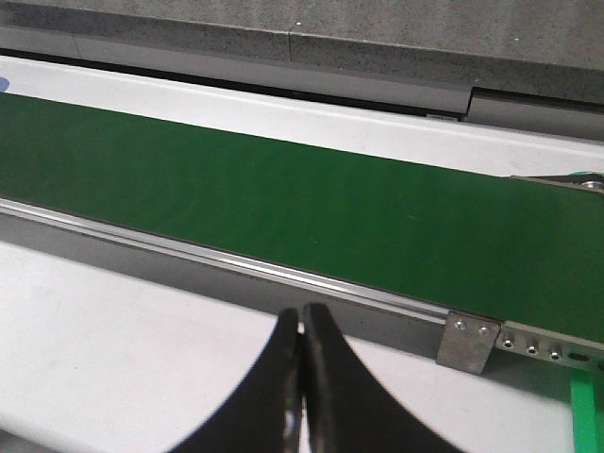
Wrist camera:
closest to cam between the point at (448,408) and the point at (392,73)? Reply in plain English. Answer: Of the point at (448,408) and the point at (392,73), nearest the camera position is the point at (448,408).
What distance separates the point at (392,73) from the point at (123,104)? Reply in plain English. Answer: As the crow flies, the point at (392,73) to the point at (123,104) is 36.0 centimeters.
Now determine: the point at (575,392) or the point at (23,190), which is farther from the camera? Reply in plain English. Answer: Of the pair the point at (575,392) and the point at (23,190), the one farther out is the point at (23,190).
